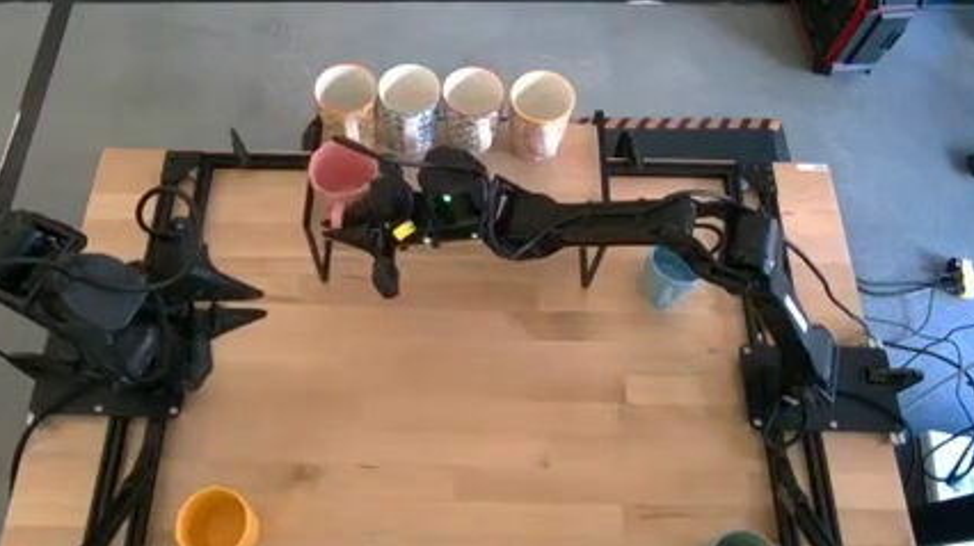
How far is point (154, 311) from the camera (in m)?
0.698
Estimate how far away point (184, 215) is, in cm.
75.7
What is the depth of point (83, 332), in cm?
89.5
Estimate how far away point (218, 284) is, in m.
0.760
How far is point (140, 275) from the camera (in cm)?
69.8
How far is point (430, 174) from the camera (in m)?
0.807
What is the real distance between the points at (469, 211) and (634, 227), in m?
0.187
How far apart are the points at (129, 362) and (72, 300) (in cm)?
34.7
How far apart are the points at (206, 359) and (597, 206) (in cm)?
43.8
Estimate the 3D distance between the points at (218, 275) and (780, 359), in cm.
68.2
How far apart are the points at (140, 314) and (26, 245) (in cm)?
11.4
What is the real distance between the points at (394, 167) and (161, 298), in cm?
34.5
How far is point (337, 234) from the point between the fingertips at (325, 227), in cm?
2.5
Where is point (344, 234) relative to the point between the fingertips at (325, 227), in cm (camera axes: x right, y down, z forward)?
2.6, 1.0, -2.2
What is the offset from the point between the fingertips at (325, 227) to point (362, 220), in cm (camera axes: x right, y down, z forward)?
4.7, -0.9, -0.1
